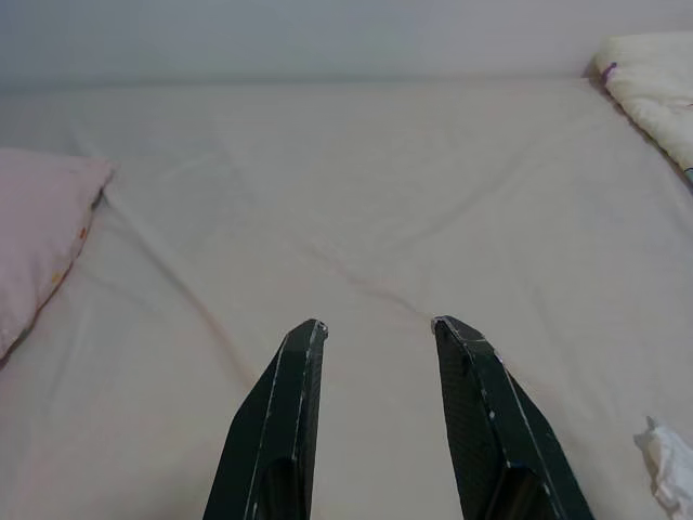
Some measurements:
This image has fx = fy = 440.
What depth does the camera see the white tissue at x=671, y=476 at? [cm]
39.0 centimeters
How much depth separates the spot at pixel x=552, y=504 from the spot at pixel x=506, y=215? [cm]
56.7 centimeters
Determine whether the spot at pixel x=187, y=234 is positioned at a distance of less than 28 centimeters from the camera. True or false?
False
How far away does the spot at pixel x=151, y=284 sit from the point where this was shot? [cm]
53.0 centimeters
